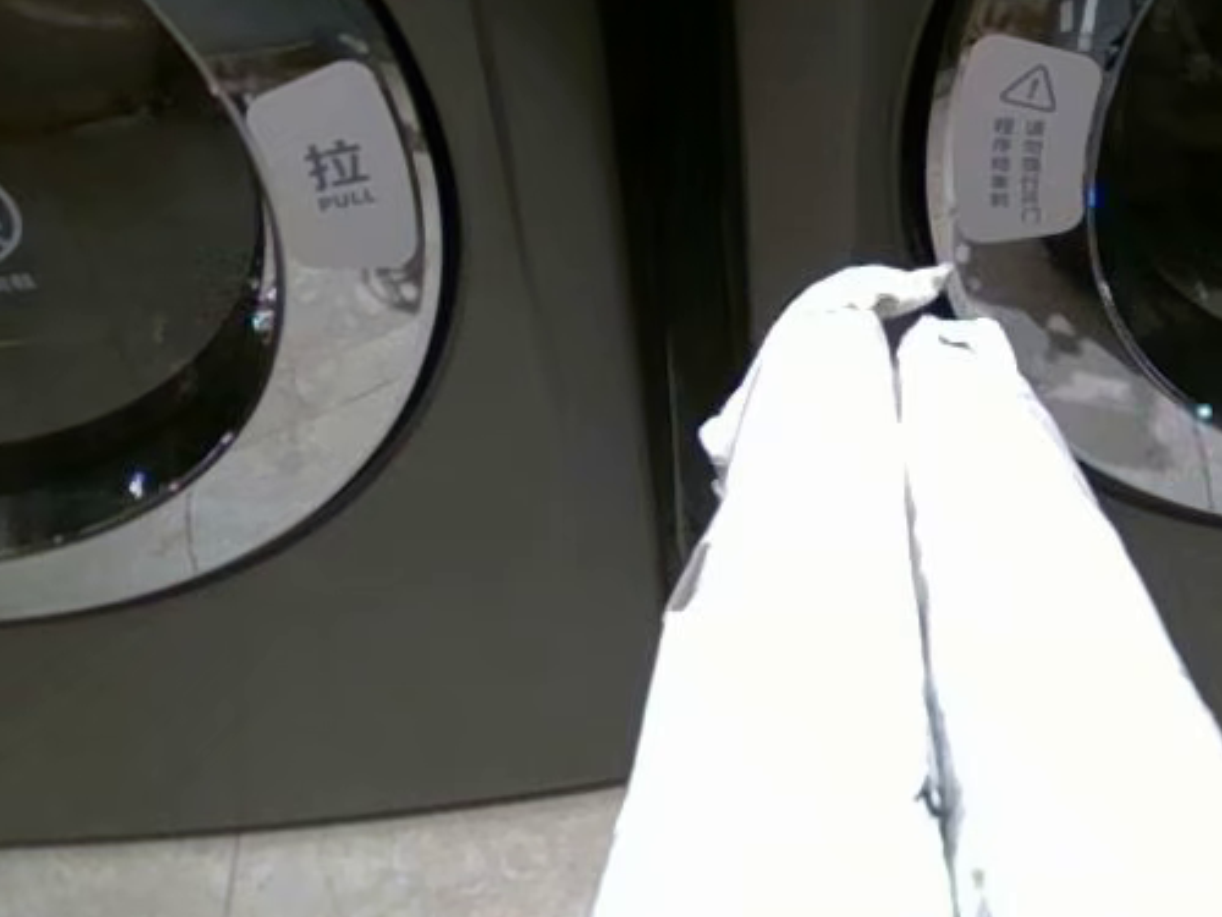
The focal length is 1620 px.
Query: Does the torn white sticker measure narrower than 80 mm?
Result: yes
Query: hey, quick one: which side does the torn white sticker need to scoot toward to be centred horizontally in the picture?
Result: left
